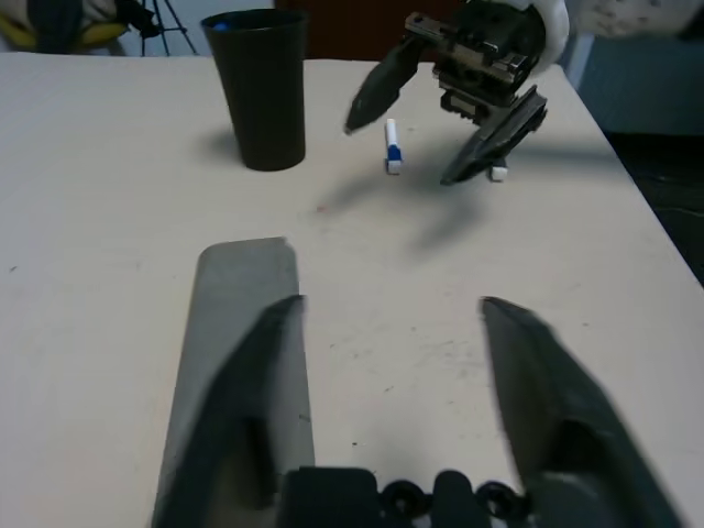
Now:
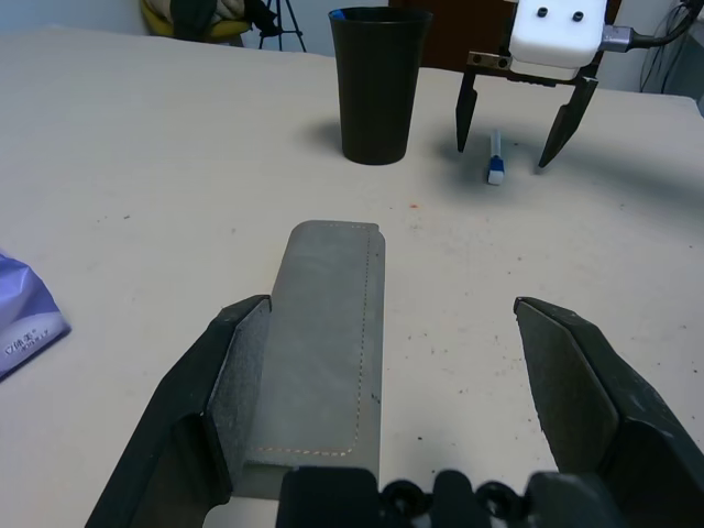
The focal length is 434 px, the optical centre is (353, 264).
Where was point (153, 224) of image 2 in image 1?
[45, 272]
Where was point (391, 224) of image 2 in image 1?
[300, 232]
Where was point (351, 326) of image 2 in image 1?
hidden
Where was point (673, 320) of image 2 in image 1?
[565, 282]
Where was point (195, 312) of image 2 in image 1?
[107, 362]
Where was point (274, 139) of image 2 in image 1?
[168, 156]
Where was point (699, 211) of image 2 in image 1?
[576, 175]
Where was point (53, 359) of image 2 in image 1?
out of view
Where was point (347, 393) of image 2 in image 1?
hidden
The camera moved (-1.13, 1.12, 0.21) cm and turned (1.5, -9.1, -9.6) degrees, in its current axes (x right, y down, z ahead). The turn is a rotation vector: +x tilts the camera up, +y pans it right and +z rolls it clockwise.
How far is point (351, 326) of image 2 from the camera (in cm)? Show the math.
In image 1: hidden, so can't triangulate
Depth ≈ 19.4 cm
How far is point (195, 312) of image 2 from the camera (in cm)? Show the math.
In image 1: (107, 362)
Lens distortion: small
Corrected for the turn = (107, 362) rotated by (-1.5, 9.1, 9.6) degrees = (178, 332)
Parallax in y = 332 − 312 = 20 px
Pixels from centre = 332 − 264 = 68 px
Depth = (focal length × move down − pixels from centre × move ahead) / parallax = (434 × 1.12 − 68 × 0.21) / 20 = (486.08 − 14.28) / 20 = 471.8 / 20 = 23.6 cm
